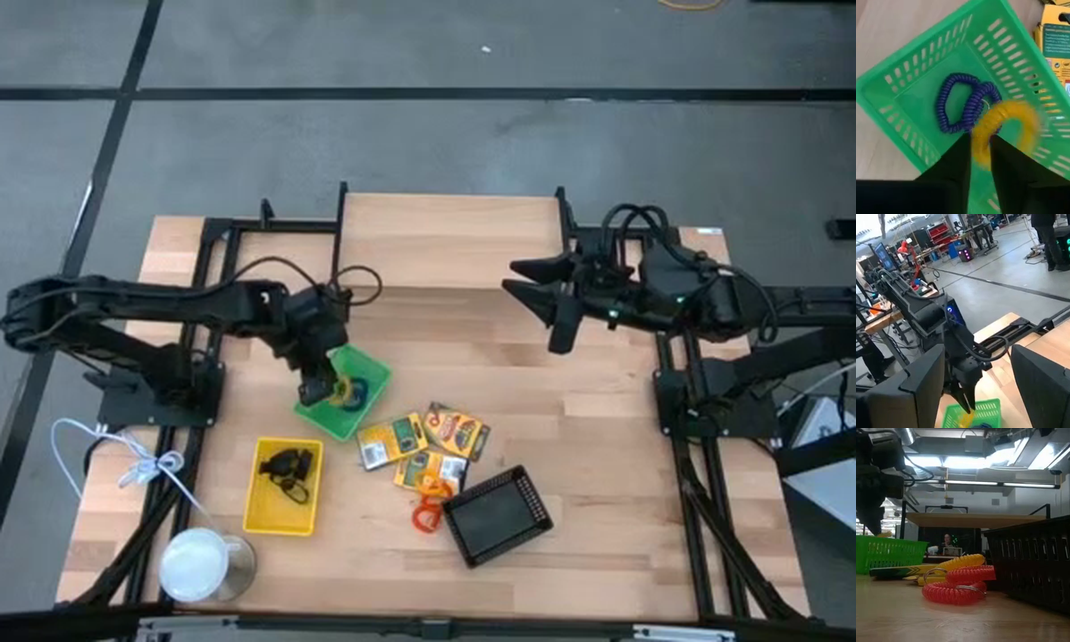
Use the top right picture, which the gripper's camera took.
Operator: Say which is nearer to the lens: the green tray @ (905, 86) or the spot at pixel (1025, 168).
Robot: The spot at pixel (1025, 168), I think.
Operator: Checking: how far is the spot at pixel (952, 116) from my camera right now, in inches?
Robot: It's about 7 in away.
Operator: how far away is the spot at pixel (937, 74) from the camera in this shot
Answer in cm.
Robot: Roughly 18 cm from the viewpoint.
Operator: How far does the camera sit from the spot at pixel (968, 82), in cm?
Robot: It's roughly 19 cm from the lens.
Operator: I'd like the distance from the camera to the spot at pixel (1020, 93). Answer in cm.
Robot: About 19 cm.
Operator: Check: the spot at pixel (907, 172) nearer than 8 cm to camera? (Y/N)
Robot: N.
